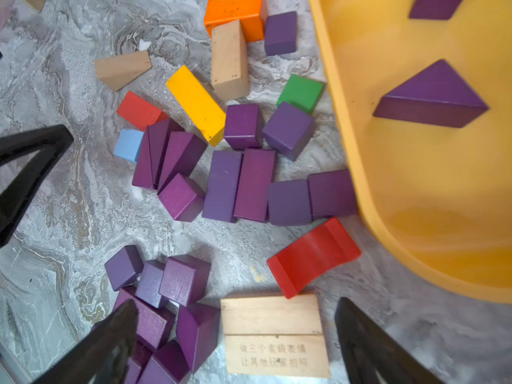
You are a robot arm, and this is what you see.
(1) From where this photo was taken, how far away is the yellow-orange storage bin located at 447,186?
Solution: 15.3 centimeters.
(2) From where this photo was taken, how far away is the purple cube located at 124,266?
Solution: 21.2 centimeters.
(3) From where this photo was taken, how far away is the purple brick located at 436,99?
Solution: 13.9 centimeters.
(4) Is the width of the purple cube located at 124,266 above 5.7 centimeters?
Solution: No.
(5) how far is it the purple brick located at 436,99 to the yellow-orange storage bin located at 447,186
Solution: 5.8 centimeters.
